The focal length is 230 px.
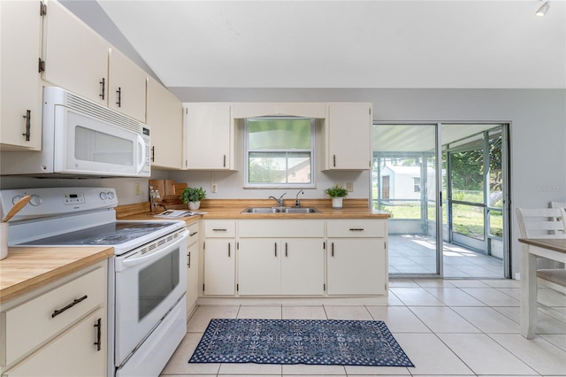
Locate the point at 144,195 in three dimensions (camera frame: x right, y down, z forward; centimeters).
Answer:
(-146, 7, 244)

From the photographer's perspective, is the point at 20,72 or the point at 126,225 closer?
the point at 20,72

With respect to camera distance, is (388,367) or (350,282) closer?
(388,367)

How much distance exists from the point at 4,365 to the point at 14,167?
940mm

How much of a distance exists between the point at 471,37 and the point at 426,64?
1.39 ft

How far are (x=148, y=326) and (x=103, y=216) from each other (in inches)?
35.6

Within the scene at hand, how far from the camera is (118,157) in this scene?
1500 mm

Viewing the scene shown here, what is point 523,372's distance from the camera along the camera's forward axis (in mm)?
1497

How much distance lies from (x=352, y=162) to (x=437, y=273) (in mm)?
1941

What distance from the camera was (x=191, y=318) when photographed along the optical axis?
2.11 metres

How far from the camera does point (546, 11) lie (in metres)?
2.00

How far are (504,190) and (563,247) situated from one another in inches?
75.5

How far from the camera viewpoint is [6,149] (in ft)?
3.53

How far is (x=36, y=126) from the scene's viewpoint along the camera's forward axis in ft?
3.53

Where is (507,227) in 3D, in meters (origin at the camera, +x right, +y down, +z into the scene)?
(2.94, 0.52, 3.04)

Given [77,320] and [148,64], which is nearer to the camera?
[77,320]

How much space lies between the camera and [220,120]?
2.60 metres

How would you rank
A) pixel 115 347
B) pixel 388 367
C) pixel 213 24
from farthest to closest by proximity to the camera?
pixel 213 24, pixel 388 367, pixel 115 347

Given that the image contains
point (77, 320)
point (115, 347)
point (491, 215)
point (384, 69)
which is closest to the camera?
point (77, 320)

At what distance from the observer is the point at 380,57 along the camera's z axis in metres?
2.59

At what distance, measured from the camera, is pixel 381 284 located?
2.31m

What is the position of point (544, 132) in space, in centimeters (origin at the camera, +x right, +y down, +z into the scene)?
(337, -72, 298)

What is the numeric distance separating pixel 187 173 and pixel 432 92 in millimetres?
3294
